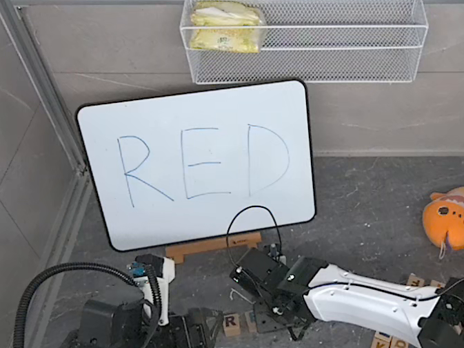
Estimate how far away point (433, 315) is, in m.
0.560
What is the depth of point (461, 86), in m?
1.114
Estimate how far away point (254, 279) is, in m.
0.758
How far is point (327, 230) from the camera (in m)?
1.095
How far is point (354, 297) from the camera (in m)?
0.626
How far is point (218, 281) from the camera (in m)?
1.017
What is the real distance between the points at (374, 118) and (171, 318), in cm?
74.1
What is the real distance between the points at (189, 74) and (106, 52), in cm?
22.8
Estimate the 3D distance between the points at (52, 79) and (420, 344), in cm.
95.1
